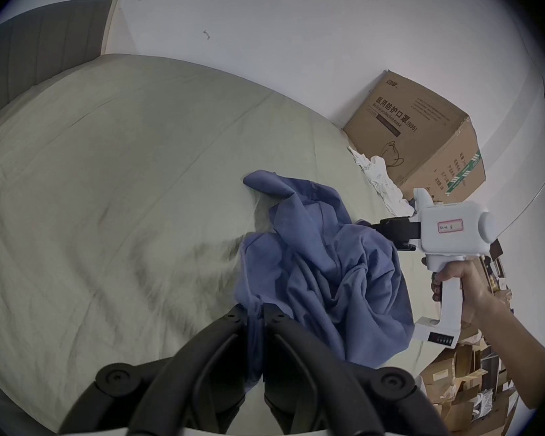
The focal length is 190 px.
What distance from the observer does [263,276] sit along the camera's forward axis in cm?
19.3

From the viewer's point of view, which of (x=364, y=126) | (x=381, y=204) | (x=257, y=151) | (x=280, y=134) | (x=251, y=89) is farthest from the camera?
(x=364, y=126)

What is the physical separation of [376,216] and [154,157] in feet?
1.706

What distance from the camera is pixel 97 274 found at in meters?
0.115

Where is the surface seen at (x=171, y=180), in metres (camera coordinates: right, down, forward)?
(-0.130, -0.049, 0.217)

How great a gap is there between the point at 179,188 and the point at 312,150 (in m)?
0.394

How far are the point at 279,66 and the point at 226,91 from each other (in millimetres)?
471

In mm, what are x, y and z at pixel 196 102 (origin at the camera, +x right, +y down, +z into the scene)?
(-179, -286, 381)

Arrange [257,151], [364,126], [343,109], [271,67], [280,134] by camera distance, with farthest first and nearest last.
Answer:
[343,109] → [364,126] → [271,67] → [280,134] → [257,151]

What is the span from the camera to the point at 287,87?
0.853 m

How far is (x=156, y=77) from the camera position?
1.309 feet

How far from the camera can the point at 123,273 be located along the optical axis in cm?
13.0

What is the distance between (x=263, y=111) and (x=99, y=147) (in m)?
0.473

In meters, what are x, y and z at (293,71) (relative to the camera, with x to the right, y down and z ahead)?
(0.125, -0.762, 0.787)

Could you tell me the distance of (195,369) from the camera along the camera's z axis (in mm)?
47

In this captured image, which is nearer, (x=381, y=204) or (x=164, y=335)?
(x=164, y=335)

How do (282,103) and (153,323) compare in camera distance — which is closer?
(153,323)

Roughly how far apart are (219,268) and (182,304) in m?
0.054

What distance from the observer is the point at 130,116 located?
249 millimetres

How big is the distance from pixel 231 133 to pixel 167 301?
32.8 centimetres

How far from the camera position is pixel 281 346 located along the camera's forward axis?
70mm

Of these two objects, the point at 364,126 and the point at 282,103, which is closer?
the point at 282,103

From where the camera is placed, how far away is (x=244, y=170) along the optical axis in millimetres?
299
